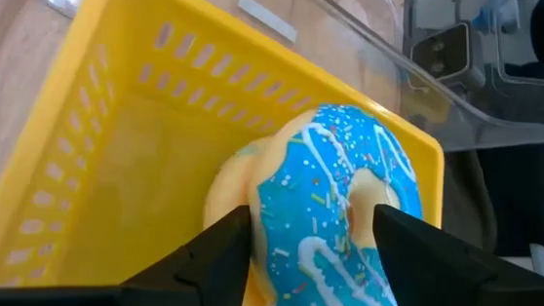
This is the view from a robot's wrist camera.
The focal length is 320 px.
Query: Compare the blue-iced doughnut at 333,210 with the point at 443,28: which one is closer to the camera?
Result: blue-iced doughnut at 333,210
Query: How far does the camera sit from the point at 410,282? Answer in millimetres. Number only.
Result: 79
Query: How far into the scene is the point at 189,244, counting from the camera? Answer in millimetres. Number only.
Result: 76
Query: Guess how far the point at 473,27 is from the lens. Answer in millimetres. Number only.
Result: 214
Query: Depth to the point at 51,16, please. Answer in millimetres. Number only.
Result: 130
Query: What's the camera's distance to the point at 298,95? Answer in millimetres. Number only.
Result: 130
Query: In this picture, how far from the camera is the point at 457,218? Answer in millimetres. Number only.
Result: 474
